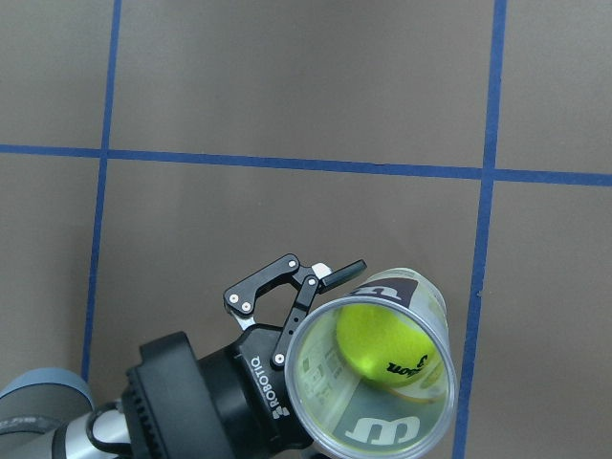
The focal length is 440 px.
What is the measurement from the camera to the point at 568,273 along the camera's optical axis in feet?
1.187

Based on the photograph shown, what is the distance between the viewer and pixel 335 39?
0.420 m

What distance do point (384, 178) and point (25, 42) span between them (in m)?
0.462

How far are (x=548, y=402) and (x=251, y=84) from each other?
0.394 m

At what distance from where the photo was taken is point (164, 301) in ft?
1.537

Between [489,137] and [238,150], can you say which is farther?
[238,150]

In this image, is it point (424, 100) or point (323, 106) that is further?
point (323, 106)

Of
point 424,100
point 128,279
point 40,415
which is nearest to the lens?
point 40,415

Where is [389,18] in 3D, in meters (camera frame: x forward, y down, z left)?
(0.405, -0.192, -0.077)

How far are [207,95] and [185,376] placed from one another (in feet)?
1.046

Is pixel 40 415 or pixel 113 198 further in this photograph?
pixel 113 198

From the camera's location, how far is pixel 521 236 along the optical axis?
372 millimetres

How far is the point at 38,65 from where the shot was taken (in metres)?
0.520

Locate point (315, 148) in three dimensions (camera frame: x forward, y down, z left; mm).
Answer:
(424, -76, -9)

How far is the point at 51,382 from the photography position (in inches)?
13.59

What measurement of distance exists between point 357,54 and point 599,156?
0.224 m

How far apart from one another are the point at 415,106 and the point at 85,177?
14.43 inches

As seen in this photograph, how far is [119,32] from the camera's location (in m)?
0.490

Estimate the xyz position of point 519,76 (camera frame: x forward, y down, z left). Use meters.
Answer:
(0.374, -0.129, -0.182)

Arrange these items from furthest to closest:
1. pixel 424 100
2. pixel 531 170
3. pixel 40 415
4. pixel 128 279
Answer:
pixel 128 279 > pixel 424 100 > pixel 531 170 > pixel 40 415

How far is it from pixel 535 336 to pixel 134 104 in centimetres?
45.5

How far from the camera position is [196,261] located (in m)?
0.458

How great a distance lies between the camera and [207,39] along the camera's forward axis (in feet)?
1.502
